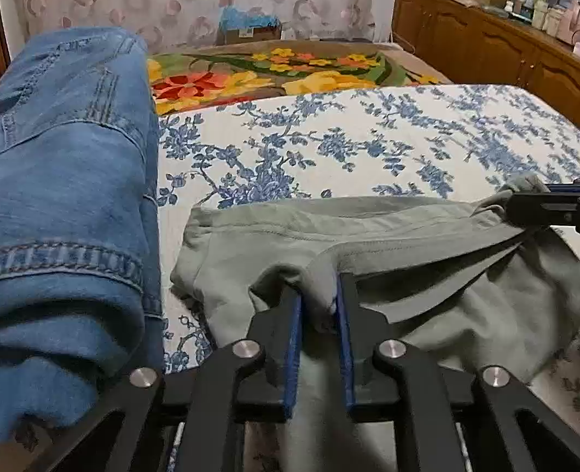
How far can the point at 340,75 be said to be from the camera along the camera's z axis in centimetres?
102.2

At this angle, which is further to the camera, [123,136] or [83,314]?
[123,136]

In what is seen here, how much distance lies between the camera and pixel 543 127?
32.0cm

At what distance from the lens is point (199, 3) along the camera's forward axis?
1505 mm

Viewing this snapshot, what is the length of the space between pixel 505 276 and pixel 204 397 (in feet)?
0.577

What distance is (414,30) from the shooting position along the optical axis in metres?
1.712

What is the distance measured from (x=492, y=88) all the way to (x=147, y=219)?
0.461 m

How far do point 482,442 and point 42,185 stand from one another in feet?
0.494

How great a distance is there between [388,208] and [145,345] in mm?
165

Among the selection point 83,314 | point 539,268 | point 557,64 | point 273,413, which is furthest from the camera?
point 557,64

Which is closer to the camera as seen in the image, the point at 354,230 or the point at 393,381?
the point at 393,381

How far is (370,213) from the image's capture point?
212mm

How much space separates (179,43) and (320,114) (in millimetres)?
1801

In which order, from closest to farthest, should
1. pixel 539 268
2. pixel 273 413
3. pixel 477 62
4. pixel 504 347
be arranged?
pixel 273 413 < pixel 504 347 < pixel 539 268 < pixel 477 62

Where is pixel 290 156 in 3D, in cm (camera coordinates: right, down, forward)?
(0.0, -6.1, 25.7)

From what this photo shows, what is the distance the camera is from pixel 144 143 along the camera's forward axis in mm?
158

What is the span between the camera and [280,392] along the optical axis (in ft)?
0.234

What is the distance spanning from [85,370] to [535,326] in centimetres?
20.7

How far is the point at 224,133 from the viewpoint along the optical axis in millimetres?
277

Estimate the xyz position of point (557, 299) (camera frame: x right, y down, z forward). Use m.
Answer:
(0.152, 0.043, 0.147)

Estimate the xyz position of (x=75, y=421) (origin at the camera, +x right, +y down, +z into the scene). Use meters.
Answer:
(-0.067, 0.059, 0.077)

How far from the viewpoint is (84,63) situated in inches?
6.95

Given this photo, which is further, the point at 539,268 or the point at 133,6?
the point at 133,6
